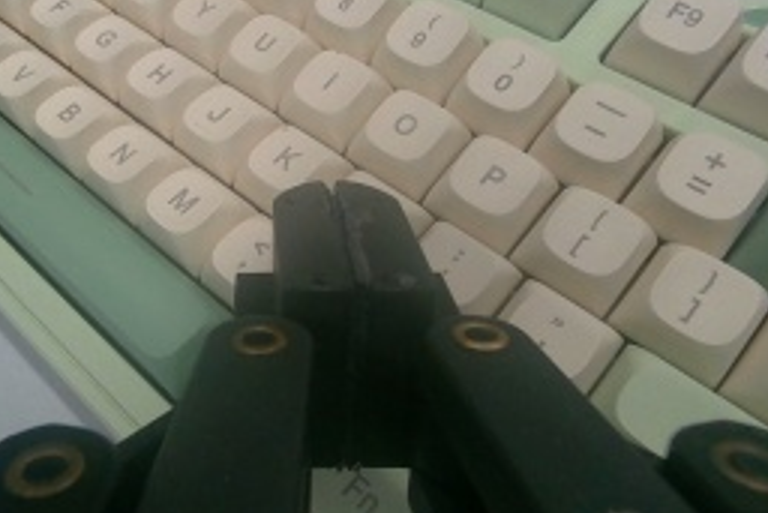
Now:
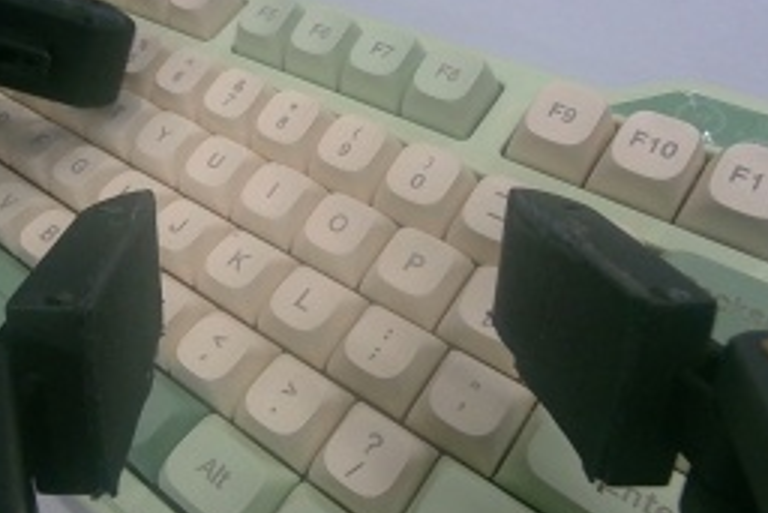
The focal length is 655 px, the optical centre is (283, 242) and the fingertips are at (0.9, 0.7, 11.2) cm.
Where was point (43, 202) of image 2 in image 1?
[62, 77]
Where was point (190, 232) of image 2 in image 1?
[232, 123]
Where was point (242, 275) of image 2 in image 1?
[290, 175]
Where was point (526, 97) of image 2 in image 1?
out of view
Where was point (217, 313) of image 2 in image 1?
[259, 217]
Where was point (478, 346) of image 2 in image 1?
[561, 278]
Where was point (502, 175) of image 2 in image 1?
[604, 83]
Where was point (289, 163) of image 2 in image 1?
[349, 52]
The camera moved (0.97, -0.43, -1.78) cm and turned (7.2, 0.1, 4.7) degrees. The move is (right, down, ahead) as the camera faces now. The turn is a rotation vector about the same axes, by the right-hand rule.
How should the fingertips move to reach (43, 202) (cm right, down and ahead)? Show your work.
Match in image 1: (62, 77)
Lens distortion: small
With the camera's turn undone = (62, 77) rotated by (-7.2, -0.1, -4.7) degrees = (56, 180)
Shift in y = 180 - 202 = -22 px
Pixels from centre = 180 - 242 = -62 px
Depth = (focal length * move down - pixels from centre * move ahead) / shift = (655 * (-0.43) - (-62) * (-1.78)) / (-22) = (-281.65 - 110.36) / (-22) = -392.01 / (-22) = 17.8 cm
Right of the camera = (x - centre x) * depth / focal length = (43 - 283) * 17.8 / 655 = -6.5 cm
Down from the camera = (y - centre y) * depth / focal length = (202 - 242) * 17.8 / 655 = -1.1 cm
From the fingertips = (right, down, depth) - fingertips = (-6.5, -1.1, 17.8) - (0.9, 0.7, 11.2) = (-7.4, -1.8, 6.6) cm
Between the fingers? no
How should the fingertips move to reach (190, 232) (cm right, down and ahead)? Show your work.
Match in image 1: (232, 123)
Lens distortion: small
With the camera's turn undone = (232, 123) rotated by (-7.2, -0.1, -4.7) degrees = (225, 211)
Shift in x = 225 - 190 = 35 px
Pixels from centre = 225 - 283 = -58 px
Depth = (focal length * move right - pixels from centre * move ahead) / shift = (655 * 0.97 - (-58) * (-1.78)) / 35 = (635.35 - 103.24) / 35 = 532.11 / 35 = 15.2 cm
Right of the camera = (x - centre x) * depth / focal length = (190 - 283) * 15.2 / 655 = -2.2 cm
Down from the camera = (y - centre y) * depth / focal length = (232 - 242) * 15.2 / 655 = -0.2 cm
From the fingertips = (right, down, depth) - fingertips = (-2.2, -0.2, 15.2) - (0.9, 0.7, 11.2) = (-3.1, -0.9, 4.0) cm
Between the fingers? no
